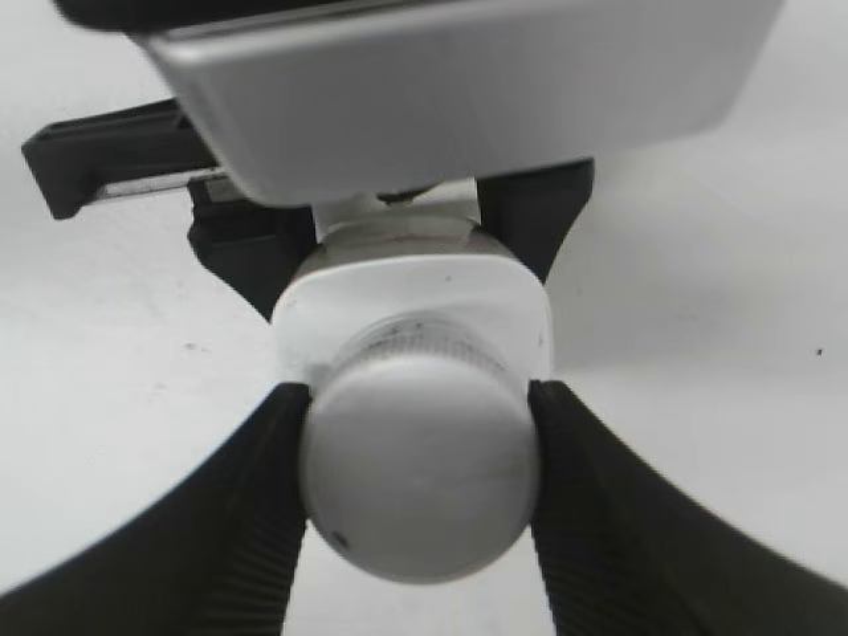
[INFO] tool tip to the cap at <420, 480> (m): 0.022
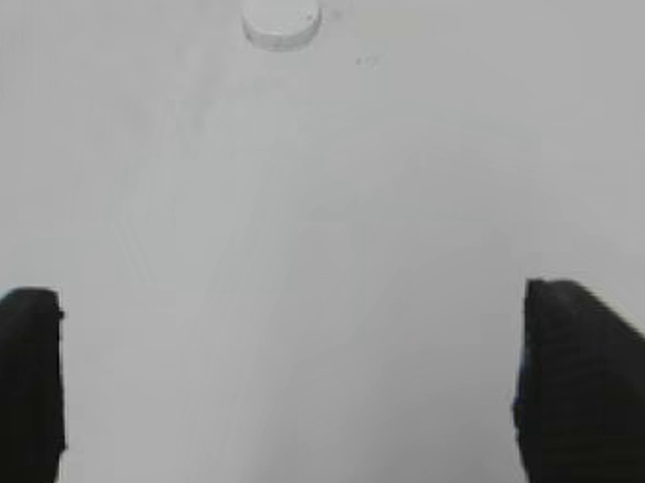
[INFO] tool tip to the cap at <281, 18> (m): 0.346
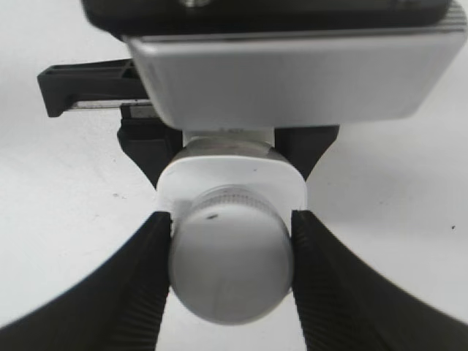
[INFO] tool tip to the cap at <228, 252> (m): 0.018
